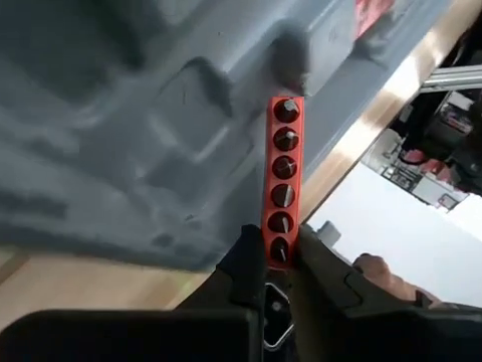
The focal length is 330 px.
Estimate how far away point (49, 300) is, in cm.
9.2
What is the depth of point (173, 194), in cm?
10.5
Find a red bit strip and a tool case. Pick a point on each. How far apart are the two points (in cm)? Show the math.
Red bit strip: pixel (282, 181), depth ≈ 9.7 cm
Tool case: pixel (69, 131), depth ≈ 6.3 cm
Gap across the image ≈ 4.7 cm
Depth gap = 9.7 - 6.3 = 3.4 cm
Total distance = √(gap across the image² + depth gap²) = √(4.7² + 3.4²) = 5.8 cm
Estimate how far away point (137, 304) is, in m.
0.139
